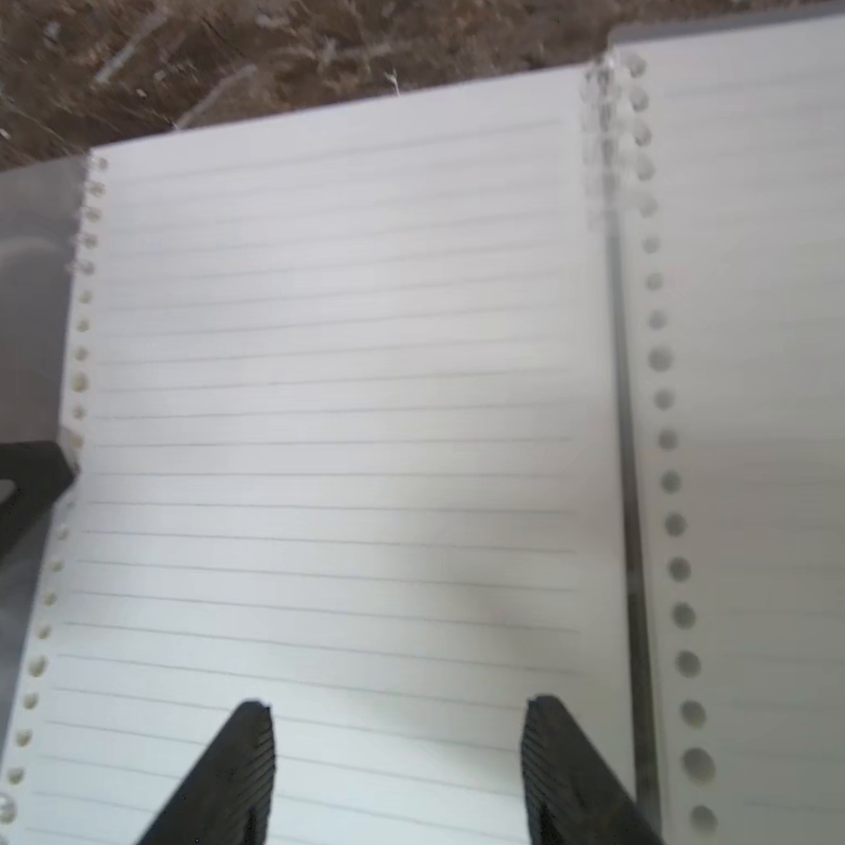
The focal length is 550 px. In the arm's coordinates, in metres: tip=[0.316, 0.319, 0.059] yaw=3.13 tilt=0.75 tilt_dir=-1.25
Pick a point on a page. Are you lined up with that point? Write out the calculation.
Page: pixel (337, 544)
Where the gripper would land if lowered vertically: (457, 671)
Error right in the picture ≈ -0.033 m
Error up in the picture ≈ 0.030 m
Picture right, in the arm's axes = (cos(yaw), sin(yaw)) = (cos(3.13), sin(3.13)) = (-1.000, 0.012)
Picture up, in the arm's axes = (-sin(yaw), cos(yaw)) = (-0.012, -1.000)
Move = error right × picture right + error up × picture up = -0.033 × (-1.000, 0.012) + 0.030 × (-0.012, -1.000) = (0.033, -0.030) m
Goal = tip + move = (0.316, 0.319) + (0.033, -0.030) = (0.349, 0.289) m
Distance to move = √(0.033² + (-0.030)²) = 0.045 m
Lined up (within 0.02 m)? 0.045 ≥ 0.02, so no
